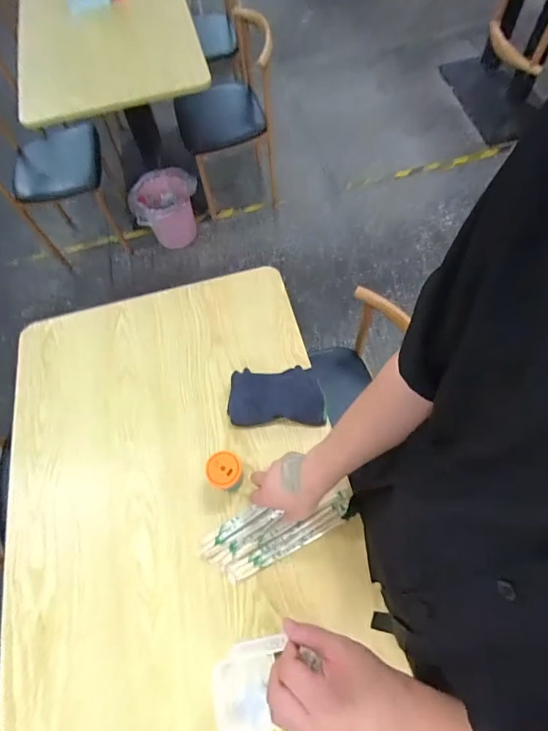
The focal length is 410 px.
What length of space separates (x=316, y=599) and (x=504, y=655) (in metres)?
0.381

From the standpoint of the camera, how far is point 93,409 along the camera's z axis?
76.7 cm

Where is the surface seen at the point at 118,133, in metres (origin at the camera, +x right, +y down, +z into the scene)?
(-0.652, -0.970, 1.721)

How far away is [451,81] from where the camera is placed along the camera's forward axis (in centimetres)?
207.7

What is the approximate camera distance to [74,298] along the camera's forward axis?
1.703 m

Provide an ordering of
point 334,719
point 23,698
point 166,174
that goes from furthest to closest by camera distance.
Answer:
point 166,174 > point 23,698 > point 334,719

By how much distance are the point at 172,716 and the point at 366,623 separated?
29.9cm

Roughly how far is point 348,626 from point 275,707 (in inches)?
9.15

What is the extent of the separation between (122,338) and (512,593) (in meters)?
0.790

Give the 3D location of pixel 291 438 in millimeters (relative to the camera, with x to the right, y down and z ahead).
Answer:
(31, 132, 750)

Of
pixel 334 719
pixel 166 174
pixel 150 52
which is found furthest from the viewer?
pixel 166 174

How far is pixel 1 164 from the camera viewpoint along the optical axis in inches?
55.64

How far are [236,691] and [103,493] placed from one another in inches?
14.72

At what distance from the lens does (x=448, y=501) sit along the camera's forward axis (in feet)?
1.052

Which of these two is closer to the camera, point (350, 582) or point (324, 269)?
point (350, 582)

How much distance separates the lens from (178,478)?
730 millimetres

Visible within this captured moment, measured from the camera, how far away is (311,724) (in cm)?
38.3

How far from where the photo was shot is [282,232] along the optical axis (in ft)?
5.824

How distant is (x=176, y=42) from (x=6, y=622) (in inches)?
55.09

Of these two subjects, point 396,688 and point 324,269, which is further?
point 324,269

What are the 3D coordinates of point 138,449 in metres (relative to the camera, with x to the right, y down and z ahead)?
(-0.244, 0.151, 0.742)

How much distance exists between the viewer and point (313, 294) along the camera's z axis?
168.1 cm

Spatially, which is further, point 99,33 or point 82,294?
point 82,294
